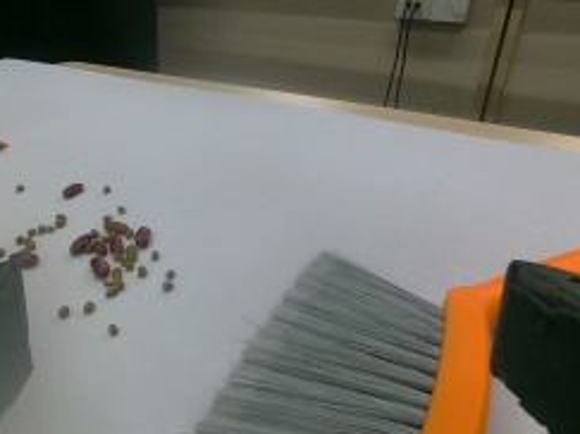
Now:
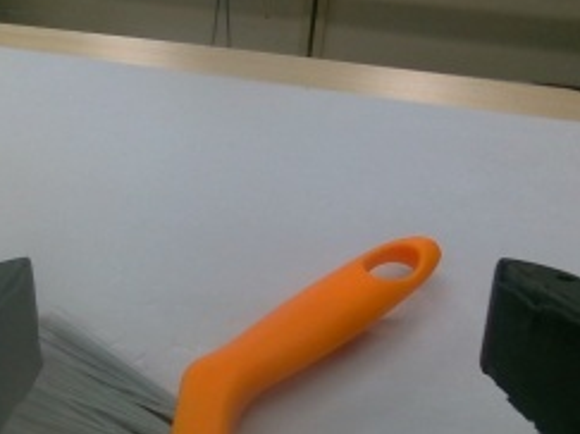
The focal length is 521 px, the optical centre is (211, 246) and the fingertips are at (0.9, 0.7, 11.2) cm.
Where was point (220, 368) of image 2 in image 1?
[476, 295]
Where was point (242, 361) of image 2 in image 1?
[488, 295]
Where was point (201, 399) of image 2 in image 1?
[464, 310]
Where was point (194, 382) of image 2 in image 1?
[456, 300]
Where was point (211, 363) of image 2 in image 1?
[468, 291]
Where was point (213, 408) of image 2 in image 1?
[471, 318]
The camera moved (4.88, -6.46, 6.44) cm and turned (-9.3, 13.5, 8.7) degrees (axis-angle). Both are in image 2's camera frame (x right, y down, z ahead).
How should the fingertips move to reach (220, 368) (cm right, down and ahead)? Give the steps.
Match in image 1: (476, 295)
Lens distortion: small
Without the rotation = (476, 295) rotated by (9.3, -13.5, -8.7) degrees = (334, 181)
Shift in y = 181 − 368 = -187 px
Pixels from centre = 181 − 246 = -65 px
Depth = (focal length × move down − pixels from centre × move ahead) / shift = (521 × (-6.46) − (-65) × 6.44) / (-187) = (-3365.66 − (-418.6)) / (-187) = -2947.06 / (-187) = 15.8 cm
Right of the camera = (x − centre x) × depth / focal length = (220 − 211) × 15.8 / 521 = 0.3 cm
Down from the camera = (y − centre y) × depth / focal length = (368 − 246) × 15.8 / 521 = 3.7 cm
From the fingertips = (right, down, depth) − fingertips = (0.3, 3.7, 15.8) − (0.9, 0.7, 11.2) = (-0.6, 3.0, 4.6) cm
If I closed now, would that point be between the fingertips? no
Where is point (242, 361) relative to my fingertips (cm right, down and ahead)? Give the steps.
Match in image 1: (488, 295)
Lens distortion: small
Without the rotation = (488, 295) rotated by (9.3, -13.5, -8.7) degrees = (344, 180)
Shift in y = 180 − 361 = -181 px
Pixels from centre = 180 − 246 = -66 px
Depth = (focal length × move down − pixels from centre × move ahead) / shift = (521 × (-6.46) − (-66) × 6.44) / (-181) = (-3365.66 − (-425.04)) / (-181) = -2940.62 / (-181) = 16.2 cm
Right of the camera = (x − centre x) × depth / focal length = (242 − 211) × 16.2 / 521 = 1.0 cm
Down from the camera = (y − centre y) × depth / focal length = (361 − 246) × 16.2 / 521 = 3.6 cm
From the fingertips = (right, down, depth) − fingertips = (1.0, 3.6, 16.2) − (0.9, 0.7, 11.2) = (0.1, 2.9, 5.0) cm
If I closed now, would that point be between the fingertips? no
